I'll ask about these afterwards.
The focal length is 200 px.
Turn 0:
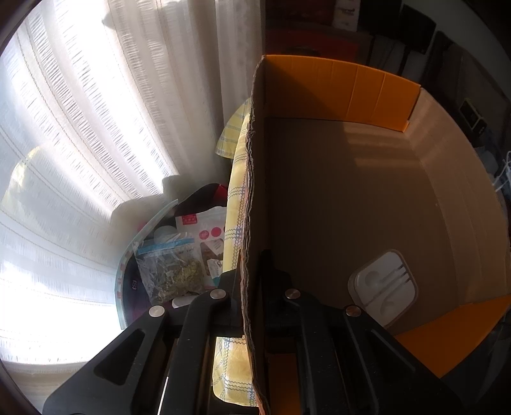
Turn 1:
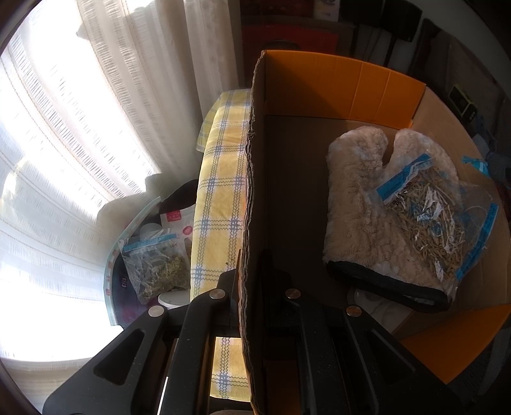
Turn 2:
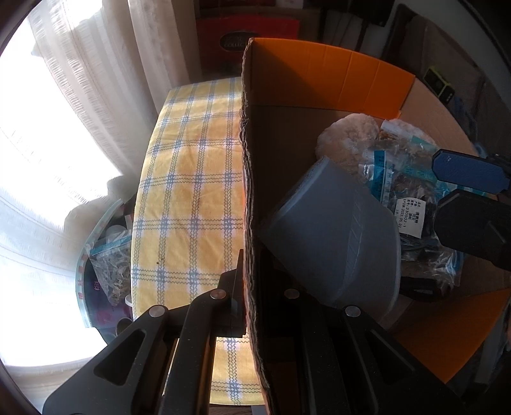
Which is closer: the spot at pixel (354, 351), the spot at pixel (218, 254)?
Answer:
spot at pixel (354, 351)
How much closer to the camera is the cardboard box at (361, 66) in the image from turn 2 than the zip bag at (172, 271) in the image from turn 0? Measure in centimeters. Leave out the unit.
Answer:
25.2
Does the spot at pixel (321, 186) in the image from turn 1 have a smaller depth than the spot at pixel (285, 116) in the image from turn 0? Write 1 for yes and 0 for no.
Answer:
1
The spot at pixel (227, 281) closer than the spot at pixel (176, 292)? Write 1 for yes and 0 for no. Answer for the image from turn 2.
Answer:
1
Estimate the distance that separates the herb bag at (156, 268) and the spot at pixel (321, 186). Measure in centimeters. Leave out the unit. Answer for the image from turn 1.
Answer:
39.1
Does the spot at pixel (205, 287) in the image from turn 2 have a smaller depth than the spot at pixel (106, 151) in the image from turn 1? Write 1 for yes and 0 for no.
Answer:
1
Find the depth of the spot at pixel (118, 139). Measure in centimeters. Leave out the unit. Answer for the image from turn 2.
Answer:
30.0
